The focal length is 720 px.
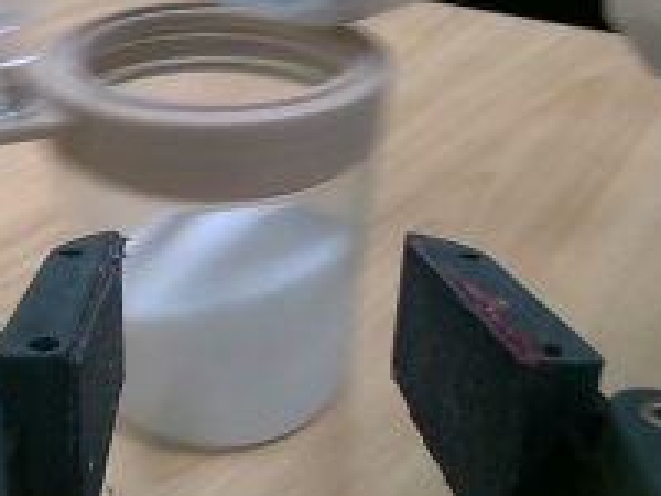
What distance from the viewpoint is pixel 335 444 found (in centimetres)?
18.9

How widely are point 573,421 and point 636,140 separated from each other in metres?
0.309

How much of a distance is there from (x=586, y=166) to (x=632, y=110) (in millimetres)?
74

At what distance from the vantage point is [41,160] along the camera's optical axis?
0.303 meters

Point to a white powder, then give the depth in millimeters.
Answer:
[242,329], 163 millimeters

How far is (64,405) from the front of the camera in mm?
67

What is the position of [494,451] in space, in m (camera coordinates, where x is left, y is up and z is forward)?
(-0.017, -0.022, 0.081)

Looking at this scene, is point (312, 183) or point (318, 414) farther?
point (318, 414)

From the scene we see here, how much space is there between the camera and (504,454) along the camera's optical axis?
0.079m

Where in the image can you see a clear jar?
(219, 233)

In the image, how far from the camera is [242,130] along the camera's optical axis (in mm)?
132

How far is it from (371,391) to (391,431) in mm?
15

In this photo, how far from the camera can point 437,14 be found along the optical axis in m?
0.512

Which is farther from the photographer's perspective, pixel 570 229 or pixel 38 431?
pixel 570 229

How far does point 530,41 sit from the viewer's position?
47.3 cm

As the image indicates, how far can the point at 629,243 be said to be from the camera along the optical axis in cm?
28.4

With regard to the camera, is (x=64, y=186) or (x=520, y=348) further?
(x=64, y=186)

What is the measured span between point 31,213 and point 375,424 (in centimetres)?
15.9

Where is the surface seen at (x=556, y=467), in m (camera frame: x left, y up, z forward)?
(-0.023, -0.023, 0.079)
